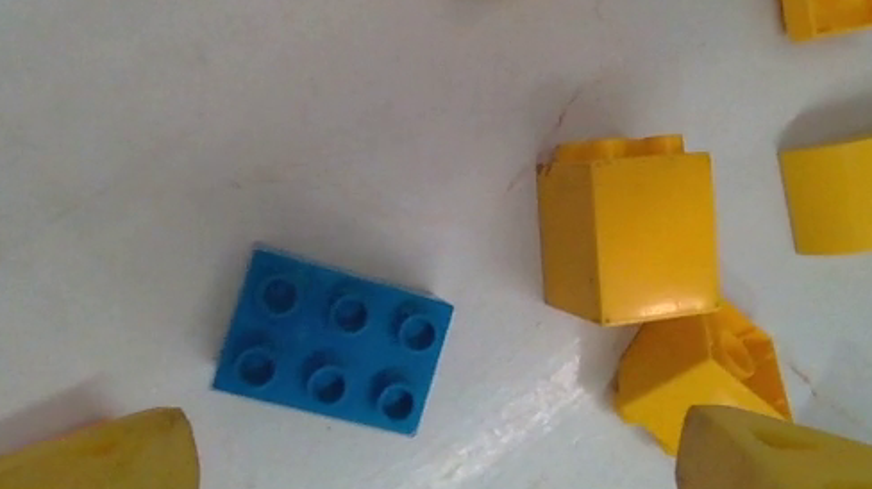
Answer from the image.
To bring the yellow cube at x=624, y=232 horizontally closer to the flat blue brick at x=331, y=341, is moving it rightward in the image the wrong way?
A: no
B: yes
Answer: B: yes
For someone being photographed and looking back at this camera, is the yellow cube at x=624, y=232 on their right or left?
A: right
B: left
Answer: B: left
